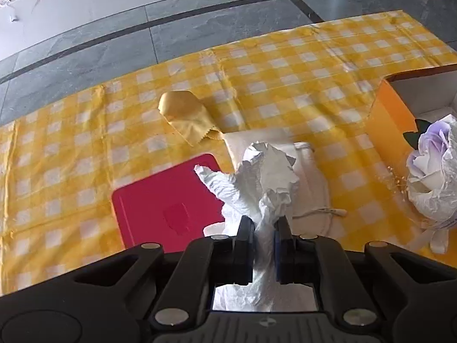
Is the orange box located at x=390, y=114 most distant from the left or right edge of the photo?
A) right
B) left
Answer:
B) left
Placing a thin print of this photo face down on a lightbox and looking down through the paper, which side would the white folded cloth located at x=309, y=178 appear on: left or right?
A) left
B) right
Answer:
A) left
